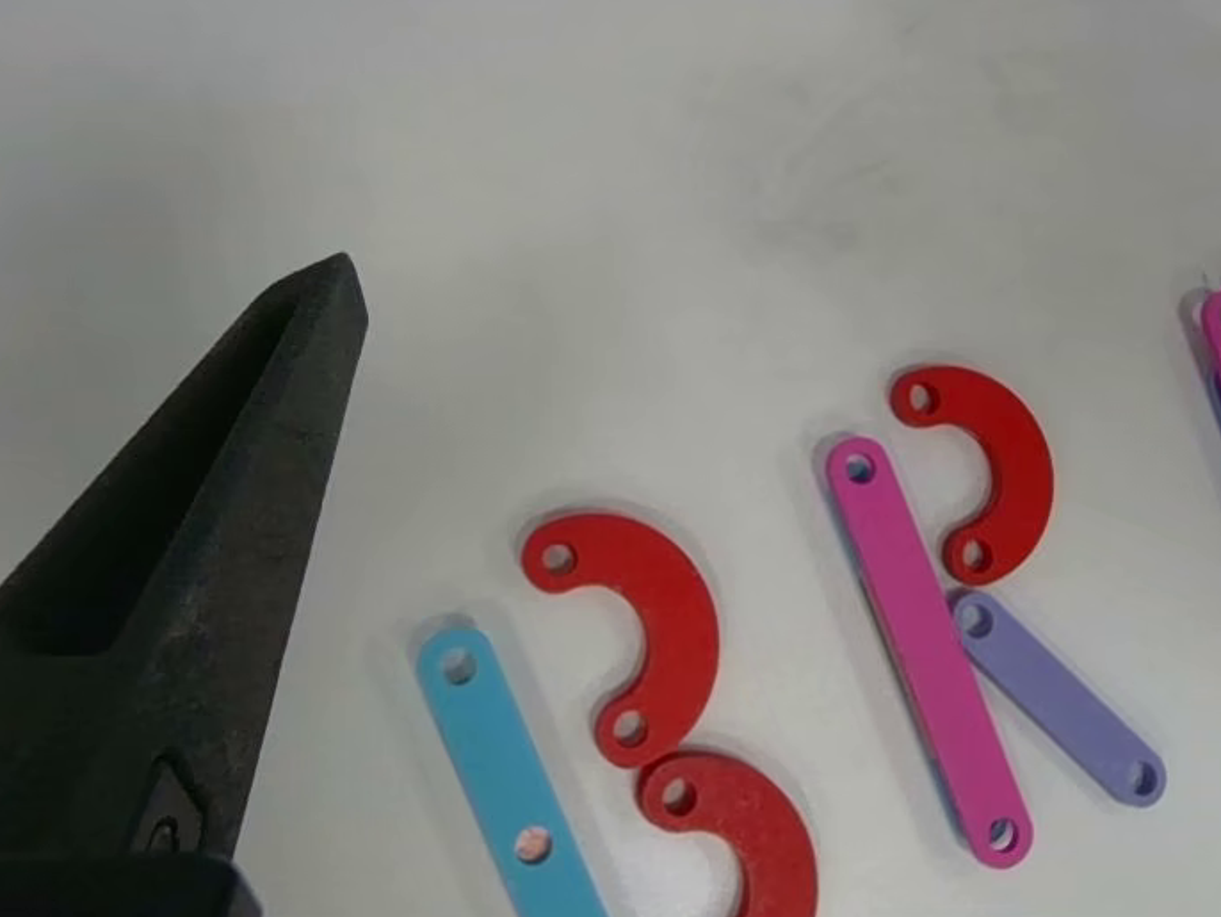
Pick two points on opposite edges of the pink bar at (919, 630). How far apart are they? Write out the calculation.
True size ≈ 13.1 cm
Edges: (846, 438), (1009, 866)
Apparent size = √((1009 - 846)² + (866 - 438)²) = 458 px
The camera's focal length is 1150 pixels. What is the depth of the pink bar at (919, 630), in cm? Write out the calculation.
Depth = focal length · true size / apparent size = 1150 · 13.1 / 458 = 32.9 cm
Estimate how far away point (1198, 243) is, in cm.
40.1
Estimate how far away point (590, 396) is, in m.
0.34
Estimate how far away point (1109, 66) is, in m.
0.41
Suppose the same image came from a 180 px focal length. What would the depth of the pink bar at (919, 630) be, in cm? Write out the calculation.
Depth = focal length · true size / apparent size = 180 · 13.1 / 458 = 5.1 cm
